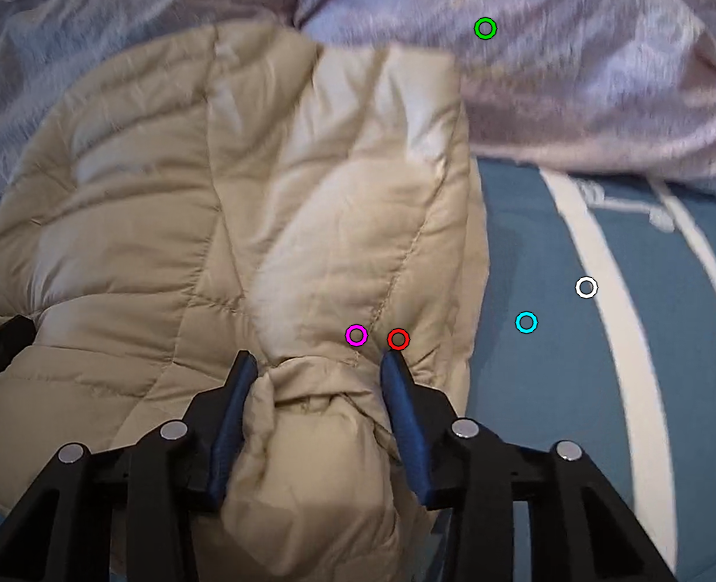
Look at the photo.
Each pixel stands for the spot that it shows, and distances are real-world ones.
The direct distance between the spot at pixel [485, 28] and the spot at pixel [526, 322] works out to 20.9 cm.
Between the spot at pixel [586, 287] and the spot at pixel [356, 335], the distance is 15.1 cm.
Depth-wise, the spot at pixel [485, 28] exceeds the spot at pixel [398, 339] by 9.5 cm.
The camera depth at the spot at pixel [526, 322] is 16.5 cm.
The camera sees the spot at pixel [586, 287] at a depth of 17.6 cm.
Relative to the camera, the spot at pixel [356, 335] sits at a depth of 10.2 cm.
